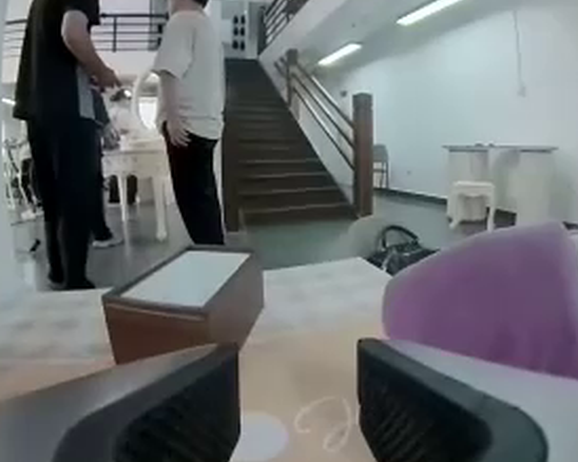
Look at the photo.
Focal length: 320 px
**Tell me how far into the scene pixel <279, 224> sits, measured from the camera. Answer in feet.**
9.9 ft

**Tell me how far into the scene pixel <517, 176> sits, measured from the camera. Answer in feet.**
7.8 ft

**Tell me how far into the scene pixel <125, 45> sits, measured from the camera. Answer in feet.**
16.2 ft

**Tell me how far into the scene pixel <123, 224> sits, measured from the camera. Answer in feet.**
9.9 ft

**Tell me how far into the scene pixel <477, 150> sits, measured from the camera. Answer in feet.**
8.8 ft

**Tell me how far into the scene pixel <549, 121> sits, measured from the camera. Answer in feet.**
7.4 ft

